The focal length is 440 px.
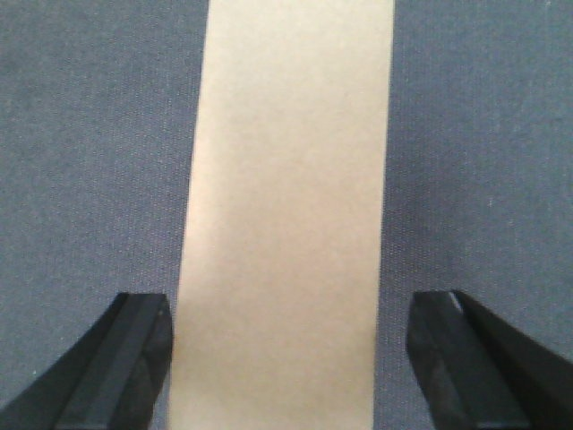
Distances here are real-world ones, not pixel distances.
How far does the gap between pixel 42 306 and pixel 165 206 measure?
0.313ft

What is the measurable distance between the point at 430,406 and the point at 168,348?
0.181 feet

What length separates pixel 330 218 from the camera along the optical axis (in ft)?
0.330

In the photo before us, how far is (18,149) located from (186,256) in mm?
245

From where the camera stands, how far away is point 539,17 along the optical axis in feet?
0.937

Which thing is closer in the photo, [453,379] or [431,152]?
[453,379]

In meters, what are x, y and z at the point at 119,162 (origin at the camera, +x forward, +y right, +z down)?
(0.285, -0.107, -0.024)

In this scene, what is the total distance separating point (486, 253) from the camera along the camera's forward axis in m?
0.265

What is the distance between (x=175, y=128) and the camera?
11.20 inches

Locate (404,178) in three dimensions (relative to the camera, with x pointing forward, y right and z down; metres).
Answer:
(0.279, 0.074, -0.013)

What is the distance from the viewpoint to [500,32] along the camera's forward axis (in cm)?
28.5

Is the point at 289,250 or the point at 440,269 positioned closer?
the point at 289,250

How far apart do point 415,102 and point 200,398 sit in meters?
0.237

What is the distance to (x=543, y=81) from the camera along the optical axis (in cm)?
27.9

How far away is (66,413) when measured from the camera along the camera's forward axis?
0.220 feet

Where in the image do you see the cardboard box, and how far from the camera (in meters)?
(286, 180), 0.101 meters

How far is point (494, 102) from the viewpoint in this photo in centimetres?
27.9

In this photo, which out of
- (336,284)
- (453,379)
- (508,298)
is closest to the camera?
(453,379)
